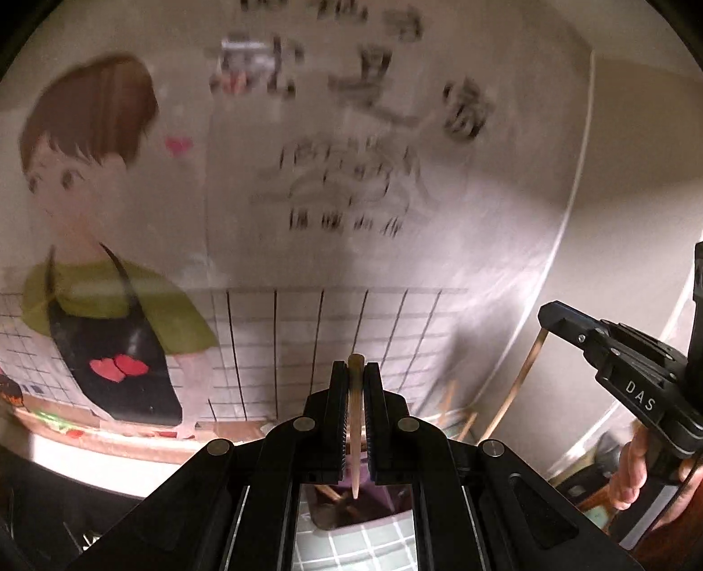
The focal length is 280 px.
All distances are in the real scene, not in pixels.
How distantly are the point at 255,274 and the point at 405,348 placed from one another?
0.188 metres

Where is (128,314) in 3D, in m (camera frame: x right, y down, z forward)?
(-0.203, 0.024, 0.191)

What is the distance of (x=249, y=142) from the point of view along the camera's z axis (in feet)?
0.527

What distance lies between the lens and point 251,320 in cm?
23.3

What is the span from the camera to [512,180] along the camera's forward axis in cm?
23.1

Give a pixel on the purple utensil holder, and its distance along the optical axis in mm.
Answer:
(375, 505), 249 mm

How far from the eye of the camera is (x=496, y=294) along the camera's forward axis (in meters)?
0.309

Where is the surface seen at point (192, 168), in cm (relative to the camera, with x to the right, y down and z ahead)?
(-11.0, -8.2, 15.7)

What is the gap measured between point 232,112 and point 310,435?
18.8cm

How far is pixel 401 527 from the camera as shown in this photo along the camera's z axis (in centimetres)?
28.7

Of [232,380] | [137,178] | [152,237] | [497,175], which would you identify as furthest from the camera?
[232,380]

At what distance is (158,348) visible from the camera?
217 millimetres

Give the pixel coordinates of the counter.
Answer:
[352, 546]

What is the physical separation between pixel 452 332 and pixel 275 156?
0.273 metres

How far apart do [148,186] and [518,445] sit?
55.9 cm

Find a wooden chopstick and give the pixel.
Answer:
(354, 433)

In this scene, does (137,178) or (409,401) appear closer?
(137,178)

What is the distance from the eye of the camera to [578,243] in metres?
0.266

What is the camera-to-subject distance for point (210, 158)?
0.517 ft

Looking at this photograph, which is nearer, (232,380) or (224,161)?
(224,161)
